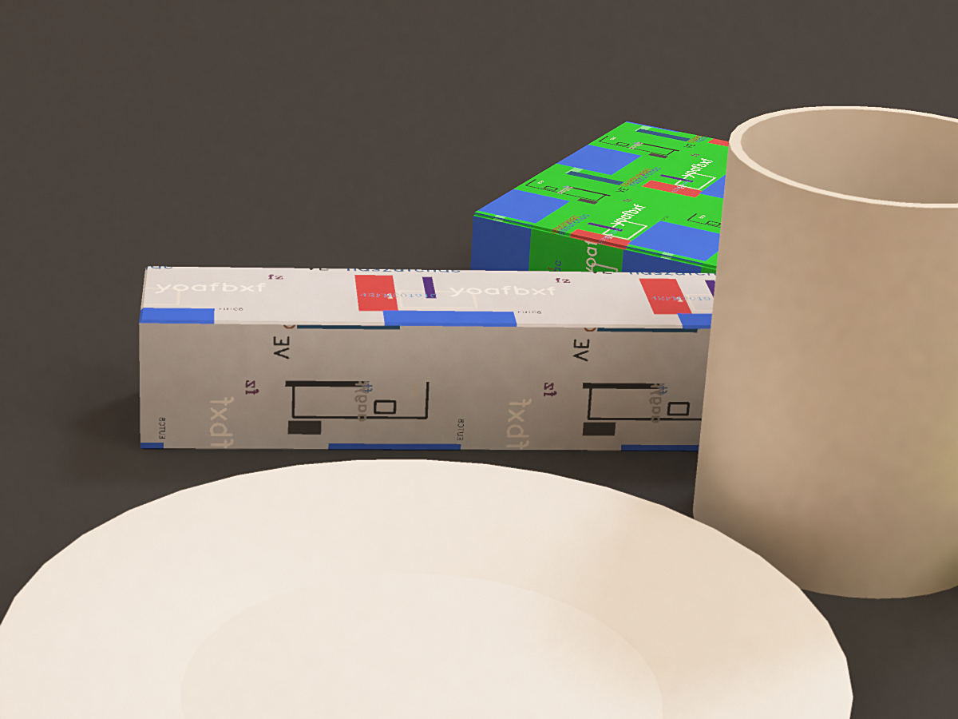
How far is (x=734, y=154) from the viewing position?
0.598 meters

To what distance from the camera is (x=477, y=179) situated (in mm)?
915

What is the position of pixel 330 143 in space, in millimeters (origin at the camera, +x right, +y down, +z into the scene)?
(-62, -91, 948)

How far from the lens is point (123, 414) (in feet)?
2.273

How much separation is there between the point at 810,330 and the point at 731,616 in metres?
0.077

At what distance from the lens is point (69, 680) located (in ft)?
1.731

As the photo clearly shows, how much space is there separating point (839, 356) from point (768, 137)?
0.259 ft

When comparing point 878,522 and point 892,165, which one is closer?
point 878,522

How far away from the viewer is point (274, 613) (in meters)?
0.578

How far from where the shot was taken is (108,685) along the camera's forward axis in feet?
1.741

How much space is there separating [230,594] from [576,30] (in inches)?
24.00

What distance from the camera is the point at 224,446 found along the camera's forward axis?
672 millimetres

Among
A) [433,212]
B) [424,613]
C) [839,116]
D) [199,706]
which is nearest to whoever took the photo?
[199,706]

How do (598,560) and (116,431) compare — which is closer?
(598,560)

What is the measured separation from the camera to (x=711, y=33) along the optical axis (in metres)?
1.143

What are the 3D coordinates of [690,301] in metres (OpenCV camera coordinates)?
(0.065, -0.018, 0.689)

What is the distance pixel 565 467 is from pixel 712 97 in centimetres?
40.5

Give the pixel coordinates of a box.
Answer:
(422, 359)
